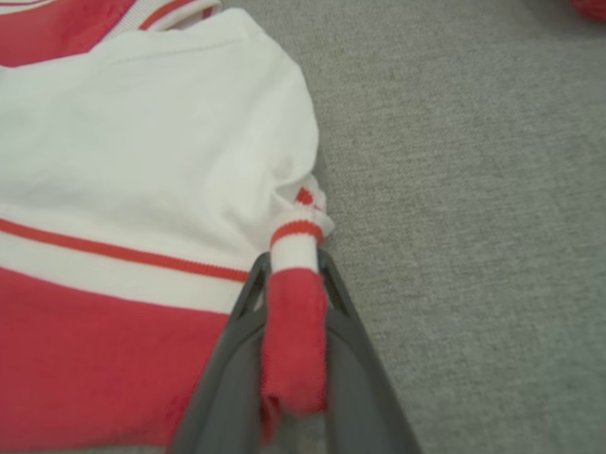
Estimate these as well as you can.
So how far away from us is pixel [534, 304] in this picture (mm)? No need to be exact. 101
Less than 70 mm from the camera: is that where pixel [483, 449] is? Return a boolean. False
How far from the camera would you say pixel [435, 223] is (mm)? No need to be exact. 113
